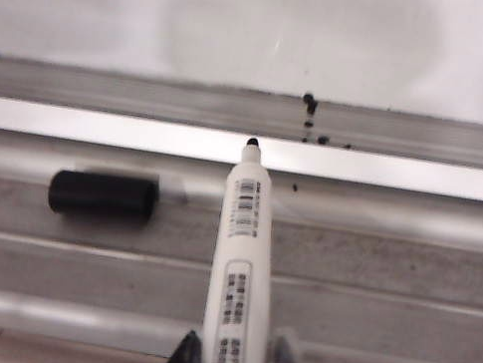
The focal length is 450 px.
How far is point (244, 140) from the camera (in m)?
0.16
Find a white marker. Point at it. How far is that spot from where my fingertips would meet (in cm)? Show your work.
Where the fingertips would meet: at (230, 349), depth ≈ 9.6 cm
White marker: at (237, 309), depth ≈ 9.9 cm
Forward = object depth − fingertip depth = 9.9 − 9.6 = 0.3 cm
Right of the fingertips ≈ 0.1 cm
Down from the fingertips ≈ -0.7 cm
Straight-line distance = √(forward² + right² + down²) = √(0.3² + 0.1² + (-0.7)²) = 0.8 cm
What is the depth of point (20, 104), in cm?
16.5
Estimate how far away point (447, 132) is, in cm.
15.1
